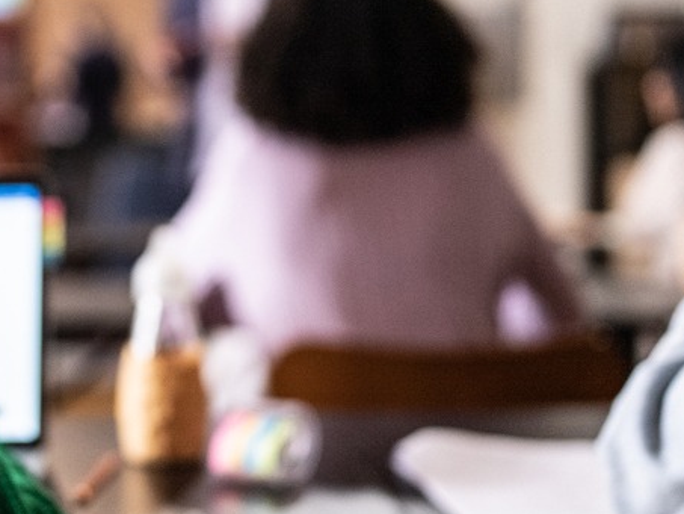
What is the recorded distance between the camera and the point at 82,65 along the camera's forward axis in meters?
6.63

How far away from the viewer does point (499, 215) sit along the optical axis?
8.23ft

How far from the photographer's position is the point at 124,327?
3098mm

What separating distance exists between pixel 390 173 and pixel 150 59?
21.2 ft

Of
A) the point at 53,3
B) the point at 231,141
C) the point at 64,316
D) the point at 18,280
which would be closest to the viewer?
the point at 18,280

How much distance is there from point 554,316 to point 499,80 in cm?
441

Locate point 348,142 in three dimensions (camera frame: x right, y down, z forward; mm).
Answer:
(9, -172, 2476)

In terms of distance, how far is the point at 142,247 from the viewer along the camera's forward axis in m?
4.14

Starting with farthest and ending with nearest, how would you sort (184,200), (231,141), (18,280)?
1. (184,200)
2. (231,141)
3. (18,280)

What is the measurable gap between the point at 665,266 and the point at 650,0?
3.26m

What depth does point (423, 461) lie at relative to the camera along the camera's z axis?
1787 millimetres

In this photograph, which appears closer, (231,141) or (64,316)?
(231,141)

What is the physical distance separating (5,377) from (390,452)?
0.46m

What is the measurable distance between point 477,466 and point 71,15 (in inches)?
289

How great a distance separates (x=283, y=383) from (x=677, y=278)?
1695 mm

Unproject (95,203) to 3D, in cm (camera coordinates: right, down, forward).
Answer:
(-82, -17, 540)

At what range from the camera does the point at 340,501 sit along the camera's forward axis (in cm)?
169

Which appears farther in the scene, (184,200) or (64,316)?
(184,200)

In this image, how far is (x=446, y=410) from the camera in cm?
210

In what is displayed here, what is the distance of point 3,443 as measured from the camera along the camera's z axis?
1.69m

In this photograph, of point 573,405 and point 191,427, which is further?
point 573,405

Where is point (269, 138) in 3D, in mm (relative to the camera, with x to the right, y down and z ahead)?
(-110, -181, 2498)

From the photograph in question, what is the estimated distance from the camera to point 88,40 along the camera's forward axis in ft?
23.9
